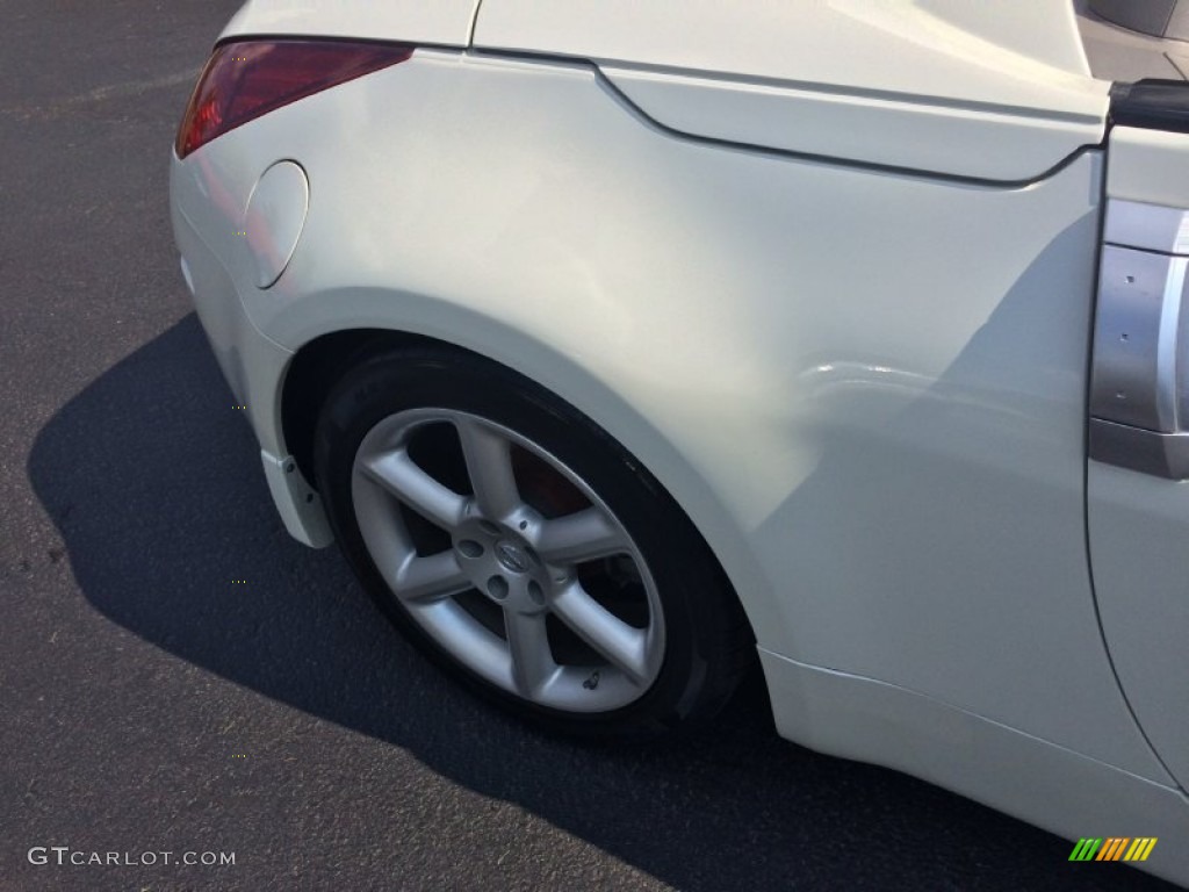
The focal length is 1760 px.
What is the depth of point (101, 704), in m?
2.757
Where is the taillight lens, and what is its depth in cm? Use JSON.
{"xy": [271, 81], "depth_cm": 248.5}
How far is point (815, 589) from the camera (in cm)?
213.1
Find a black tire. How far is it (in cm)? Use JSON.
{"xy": [596, 465], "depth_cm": 222.7}
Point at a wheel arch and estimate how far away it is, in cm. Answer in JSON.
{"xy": [563, 386], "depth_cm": 216.7}
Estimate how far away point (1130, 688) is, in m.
2.007
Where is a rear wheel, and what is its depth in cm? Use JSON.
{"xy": [526, 546], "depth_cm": 243.7}
